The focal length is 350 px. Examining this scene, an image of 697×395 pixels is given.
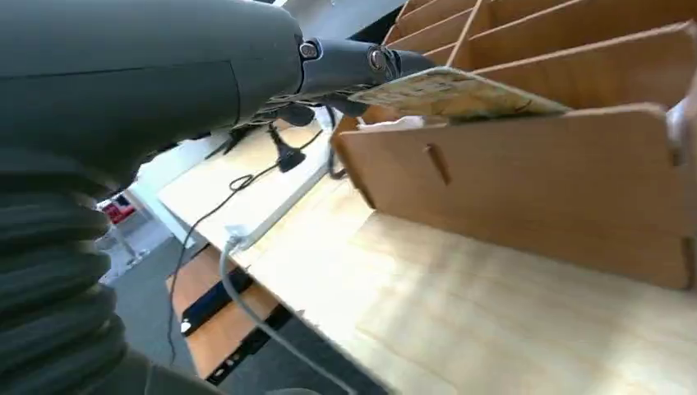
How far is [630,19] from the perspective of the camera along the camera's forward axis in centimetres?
13.1

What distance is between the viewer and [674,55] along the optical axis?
0.104 m

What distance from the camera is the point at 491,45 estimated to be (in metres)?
0.177

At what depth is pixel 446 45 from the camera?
0.224 metres

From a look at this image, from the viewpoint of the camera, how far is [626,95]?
0.121 metres
